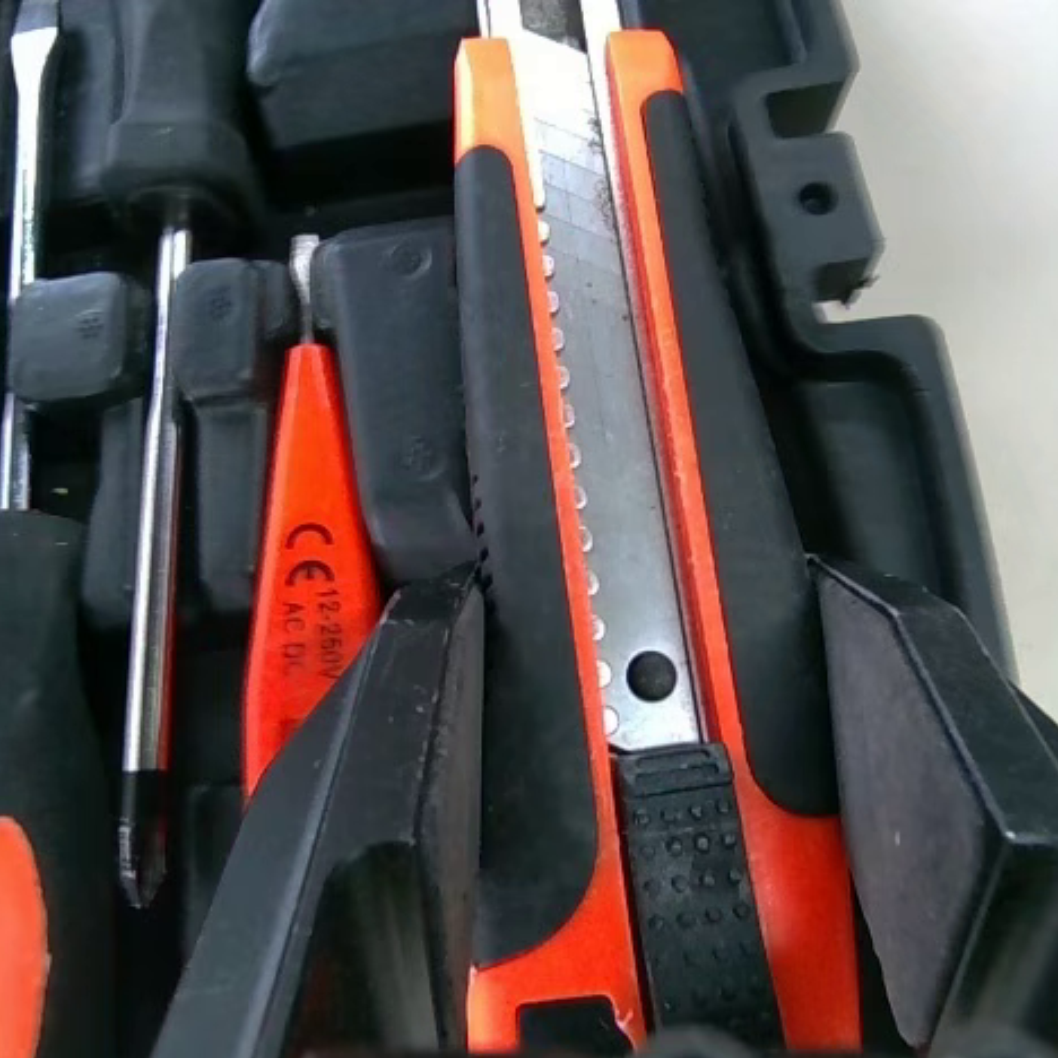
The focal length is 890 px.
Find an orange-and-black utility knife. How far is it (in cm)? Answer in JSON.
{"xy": [668, 882], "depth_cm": 9.2}
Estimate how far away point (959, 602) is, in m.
0.09
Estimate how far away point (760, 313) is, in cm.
11.0
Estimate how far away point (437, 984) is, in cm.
6.9
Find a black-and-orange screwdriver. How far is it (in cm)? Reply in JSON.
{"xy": [315, 609], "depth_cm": 10.6}
